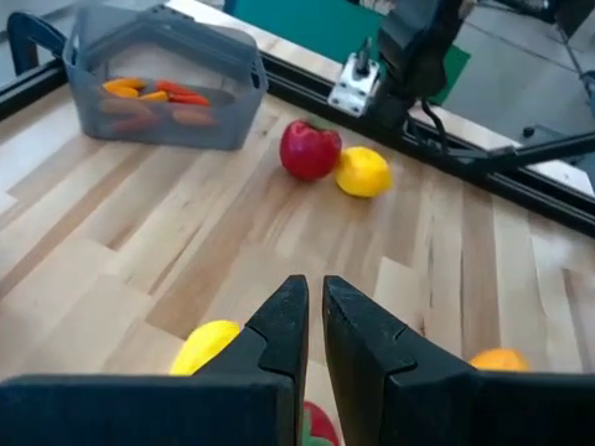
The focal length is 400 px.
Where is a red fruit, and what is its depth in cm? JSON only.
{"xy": [310, 144], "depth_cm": 42.3}
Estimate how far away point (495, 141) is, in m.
0.643
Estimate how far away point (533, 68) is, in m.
3.389
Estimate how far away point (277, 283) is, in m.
0.362
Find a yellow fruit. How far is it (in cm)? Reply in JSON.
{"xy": [362, 169], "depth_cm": 44.1}
